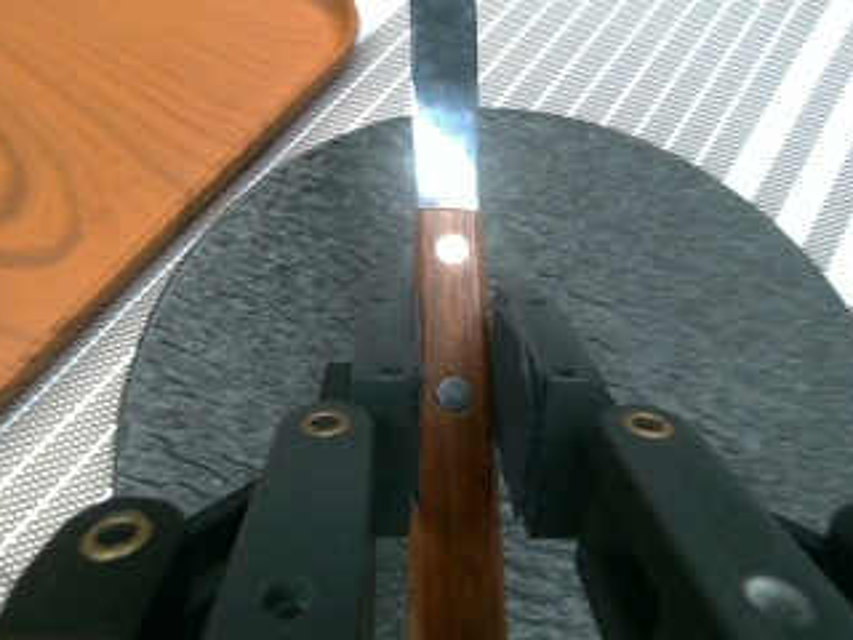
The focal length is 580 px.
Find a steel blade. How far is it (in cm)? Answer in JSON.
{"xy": [443, 30], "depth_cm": 12.1}
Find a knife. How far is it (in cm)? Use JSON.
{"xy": [457, 593], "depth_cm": 8.8}
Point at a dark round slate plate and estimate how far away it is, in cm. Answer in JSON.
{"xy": [705, 310], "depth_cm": 17.8}
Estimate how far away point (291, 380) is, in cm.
16.6
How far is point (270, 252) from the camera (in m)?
0.177
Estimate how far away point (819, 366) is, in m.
0.167
